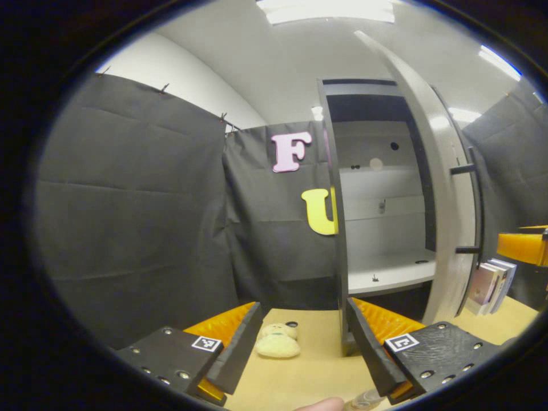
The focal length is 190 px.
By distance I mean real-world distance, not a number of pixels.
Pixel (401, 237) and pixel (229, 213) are 105 cm apart.
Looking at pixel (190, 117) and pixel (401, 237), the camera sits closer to pixel (401, 237).
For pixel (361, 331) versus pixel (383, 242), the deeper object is pixel (383, 242).
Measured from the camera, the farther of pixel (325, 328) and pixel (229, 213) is pixel (229, 213).
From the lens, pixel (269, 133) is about 138 cm away.
